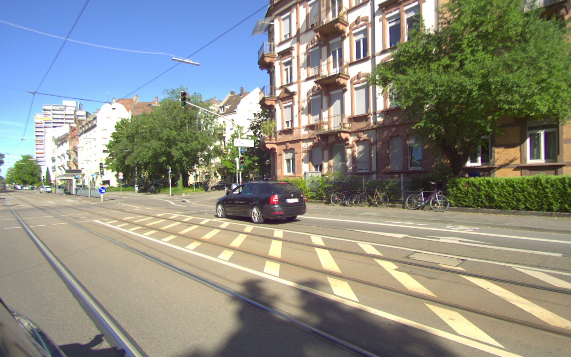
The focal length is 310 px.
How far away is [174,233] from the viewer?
32.6ft

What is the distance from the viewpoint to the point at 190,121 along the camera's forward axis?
3933 cm

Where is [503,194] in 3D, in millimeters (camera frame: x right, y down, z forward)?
(7561, 524, 10842)

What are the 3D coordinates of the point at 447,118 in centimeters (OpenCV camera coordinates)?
(653, -236, 1263)

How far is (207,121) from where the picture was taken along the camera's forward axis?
43370mm

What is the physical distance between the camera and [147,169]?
4399cm

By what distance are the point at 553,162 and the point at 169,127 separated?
37914mm

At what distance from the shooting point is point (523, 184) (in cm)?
1040

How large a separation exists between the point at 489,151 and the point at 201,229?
47.0ft

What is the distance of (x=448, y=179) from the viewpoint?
44.1ft

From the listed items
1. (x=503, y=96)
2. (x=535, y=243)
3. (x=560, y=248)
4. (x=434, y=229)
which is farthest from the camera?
(x=503, y=96)

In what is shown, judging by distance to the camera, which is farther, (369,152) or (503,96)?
(369,152)

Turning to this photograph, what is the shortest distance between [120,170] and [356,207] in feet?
168

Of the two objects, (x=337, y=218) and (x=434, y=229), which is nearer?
(x=434, y=229)

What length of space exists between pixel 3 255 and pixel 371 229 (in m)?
9.50

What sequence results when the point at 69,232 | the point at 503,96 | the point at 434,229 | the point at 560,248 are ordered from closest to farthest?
the point at 560,248, the point at 434,229, the point at 503,96, the point at 69,232

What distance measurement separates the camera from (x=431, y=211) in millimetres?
12794

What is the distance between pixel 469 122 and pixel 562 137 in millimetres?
6282

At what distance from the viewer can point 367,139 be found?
67.5ft

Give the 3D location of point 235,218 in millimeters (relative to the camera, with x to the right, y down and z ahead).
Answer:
(-1917, 1472, 11943)

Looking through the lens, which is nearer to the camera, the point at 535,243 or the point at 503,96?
the point at 535,243

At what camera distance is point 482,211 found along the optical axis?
1139 cm

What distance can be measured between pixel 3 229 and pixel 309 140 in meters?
18.2
